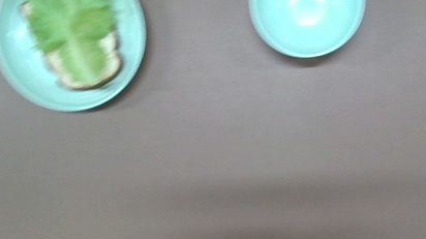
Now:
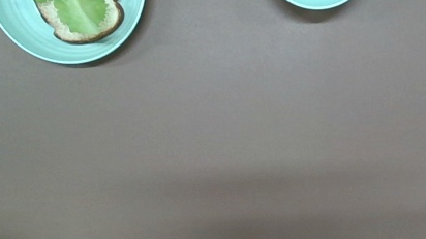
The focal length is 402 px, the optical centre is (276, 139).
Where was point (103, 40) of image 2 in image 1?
[104, 87]
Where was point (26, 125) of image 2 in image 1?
[30, 168]
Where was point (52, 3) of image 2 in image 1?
[56, 54]
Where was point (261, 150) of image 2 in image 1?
[256, 192]
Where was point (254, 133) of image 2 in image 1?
[249, 176]
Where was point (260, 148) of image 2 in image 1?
[255, 190]
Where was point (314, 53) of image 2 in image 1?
[307, 96]
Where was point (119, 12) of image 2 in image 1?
[119, 61]
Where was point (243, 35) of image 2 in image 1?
[238, 80]
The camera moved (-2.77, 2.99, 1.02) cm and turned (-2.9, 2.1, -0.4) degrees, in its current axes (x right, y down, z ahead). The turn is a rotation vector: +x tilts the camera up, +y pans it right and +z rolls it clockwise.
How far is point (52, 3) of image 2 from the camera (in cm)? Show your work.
Match in image 1: (56, 54)
Lens distortion: small
Without the rotation = (56, 54) rotated by (2.9, -2.1, 0.4) degrees = (34, 29)
Disparity in y = 29 - 3 = 26 px
Pixels from centre = 29 - 139 = -110 px
Depth = (focal length * move down - pixels from centre * move ahead) / disparity = (402 * 2.99 - (-110) * 1.02) / 26 = (1201.98 - (-112.2)) / 26 = 1314.18 / 26 = 50.5 cm
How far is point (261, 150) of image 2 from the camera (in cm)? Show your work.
Match in image 1: (256, 192)
Lens distortion: small
Without the rotation = (256, 192) rotated by (2.9, -2.1, 0.4) degrees = (241, 171)
Disparity in y = 171 - 150 = 21 px
Pixels from centre = 171 - 139 = 32 px
Depth = (focal length * move down - pixels from centre * move ahead) / disparity = (402 * 2.99 - 32 * 1.02) / 21 = (1201.98 - 32.64) / 21 = 1169.34 / 21 = 55.7 cm
